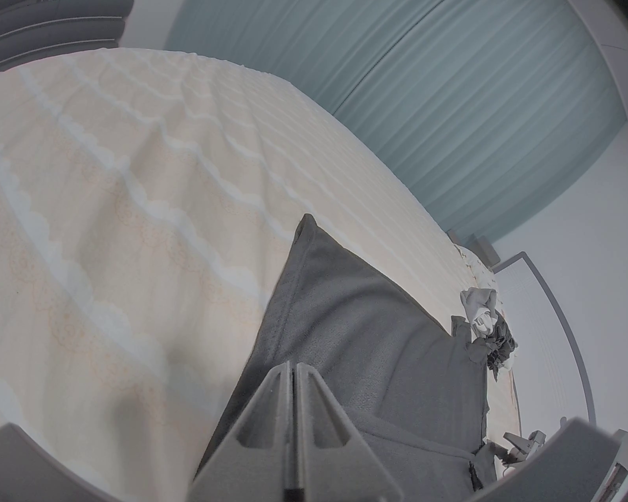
Question: depth of the spot at pixel (469, 282) relative to the spot at pixel (228, 306), how much more
1: 788 mm
2: 1322 mm
3: 2217 mm
Answer: 1

Question: which one closer to camera, the spot at pixel (405, 278) or the spot at pixel (328, 222)?
1: the spot at pixel (328, 222)
2: the spot at pixel (405, 278)
Answer: 1

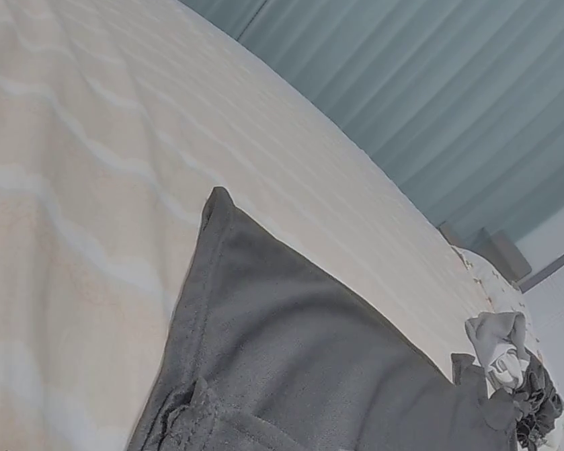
Question: which one closer to camera, the spot at pixel (120, 419) or the spot at pixel (63, 39)?
1: the spot at pixel (120, 419)
2: the spot at pixel (63, 39)
Answer: 1

